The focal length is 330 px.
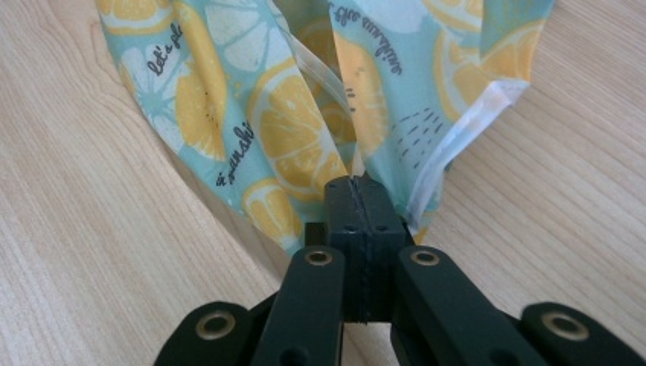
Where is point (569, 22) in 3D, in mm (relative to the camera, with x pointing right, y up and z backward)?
(123, 80, -163)

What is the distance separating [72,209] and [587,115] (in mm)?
215

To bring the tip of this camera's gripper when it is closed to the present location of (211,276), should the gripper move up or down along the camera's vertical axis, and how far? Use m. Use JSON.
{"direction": "down", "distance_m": 0.028}

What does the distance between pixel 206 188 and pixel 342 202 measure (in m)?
0.06

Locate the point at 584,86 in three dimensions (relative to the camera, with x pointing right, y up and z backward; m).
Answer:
(0.118, 0.043, -0.148)

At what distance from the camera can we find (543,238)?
0.12 metres

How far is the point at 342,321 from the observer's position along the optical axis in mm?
60

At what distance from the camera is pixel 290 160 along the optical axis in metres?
0.10

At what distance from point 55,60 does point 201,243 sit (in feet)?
0.39

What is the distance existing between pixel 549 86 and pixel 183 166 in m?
0.16

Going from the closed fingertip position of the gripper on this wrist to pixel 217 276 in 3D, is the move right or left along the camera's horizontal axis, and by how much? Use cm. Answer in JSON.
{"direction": "left", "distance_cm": 4.7}

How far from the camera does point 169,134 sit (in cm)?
11.9

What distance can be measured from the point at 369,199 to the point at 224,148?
5.3cm

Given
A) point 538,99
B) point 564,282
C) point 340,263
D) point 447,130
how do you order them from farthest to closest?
point 538,99, point 564,282, point 447,130, point 340,263

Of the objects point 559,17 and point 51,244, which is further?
point 559,17

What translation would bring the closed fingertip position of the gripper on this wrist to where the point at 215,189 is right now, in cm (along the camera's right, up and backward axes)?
(-4.6, 0.4, -0.1)

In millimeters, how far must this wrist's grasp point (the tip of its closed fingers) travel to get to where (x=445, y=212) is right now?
41

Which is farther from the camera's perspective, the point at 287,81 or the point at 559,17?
the point at 559,17

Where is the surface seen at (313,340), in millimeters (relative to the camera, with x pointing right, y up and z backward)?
(-1, -24, -49)

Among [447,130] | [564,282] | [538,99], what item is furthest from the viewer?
[538,99]

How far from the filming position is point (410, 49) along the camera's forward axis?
3.57 inches

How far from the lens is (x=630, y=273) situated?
117 millimetres

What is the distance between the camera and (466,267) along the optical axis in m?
0.12

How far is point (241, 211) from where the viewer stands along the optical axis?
0.11m

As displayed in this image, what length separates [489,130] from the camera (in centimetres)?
14.2

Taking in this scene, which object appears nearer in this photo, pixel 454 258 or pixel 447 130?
pixel 447 130

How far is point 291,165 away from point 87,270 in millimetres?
86
